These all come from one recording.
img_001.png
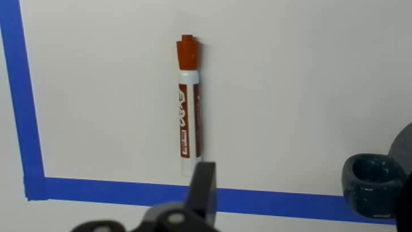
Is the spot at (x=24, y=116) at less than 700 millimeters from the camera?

yes

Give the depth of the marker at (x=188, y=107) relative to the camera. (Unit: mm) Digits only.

358

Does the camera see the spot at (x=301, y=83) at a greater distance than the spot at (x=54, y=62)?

no

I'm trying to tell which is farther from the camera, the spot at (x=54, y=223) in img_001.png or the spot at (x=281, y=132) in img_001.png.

spot at (x=54, y=223) in img_001.png

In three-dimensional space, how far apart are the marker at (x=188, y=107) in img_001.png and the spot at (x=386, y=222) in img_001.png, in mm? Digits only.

198

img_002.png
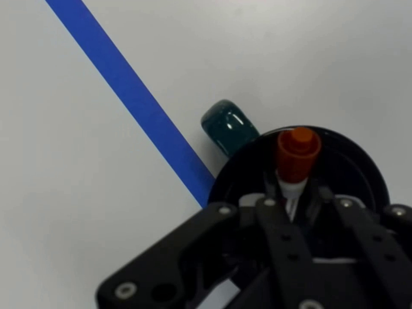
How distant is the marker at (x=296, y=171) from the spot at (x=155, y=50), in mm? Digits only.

174

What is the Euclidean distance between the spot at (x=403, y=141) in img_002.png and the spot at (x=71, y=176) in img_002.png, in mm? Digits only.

285

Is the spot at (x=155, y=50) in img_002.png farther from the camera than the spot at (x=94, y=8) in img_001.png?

no

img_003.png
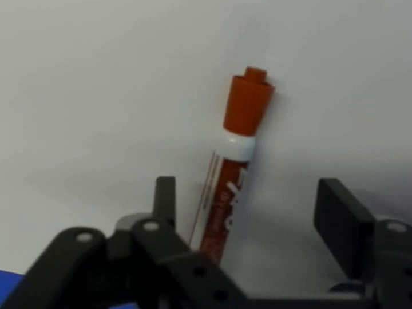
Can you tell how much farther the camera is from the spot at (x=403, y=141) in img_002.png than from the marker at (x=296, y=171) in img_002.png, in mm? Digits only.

106

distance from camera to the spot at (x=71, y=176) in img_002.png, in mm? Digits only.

280

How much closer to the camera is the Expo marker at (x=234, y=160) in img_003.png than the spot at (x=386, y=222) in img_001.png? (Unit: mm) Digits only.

146

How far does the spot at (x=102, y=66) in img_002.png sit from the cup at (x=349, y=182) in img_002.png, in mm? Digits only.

213

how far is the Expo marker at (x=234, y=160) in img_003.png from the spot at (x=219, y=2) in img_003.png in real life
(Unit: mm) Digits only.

70

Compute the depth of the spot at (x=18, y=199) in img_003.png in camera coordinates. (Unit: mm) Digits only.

212

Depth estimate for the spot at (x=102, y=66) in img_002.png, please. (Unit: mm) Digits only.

271

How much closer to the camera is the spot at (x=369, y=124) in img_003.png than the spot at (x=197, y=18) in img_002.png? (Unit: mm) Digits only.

61

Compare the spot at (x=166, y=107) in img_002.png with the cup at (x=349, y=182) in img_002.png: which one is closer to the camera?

cup at (x=349, y=182) in img_002.png

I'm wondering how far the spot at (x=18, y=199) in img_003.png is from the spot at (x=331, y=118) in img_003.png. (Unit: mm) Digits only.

161

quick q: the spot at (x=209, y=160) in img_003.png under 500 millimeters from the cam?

yes

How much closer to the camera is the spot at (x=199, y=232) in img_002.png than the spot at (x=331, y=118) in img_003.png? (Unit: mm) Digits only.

92

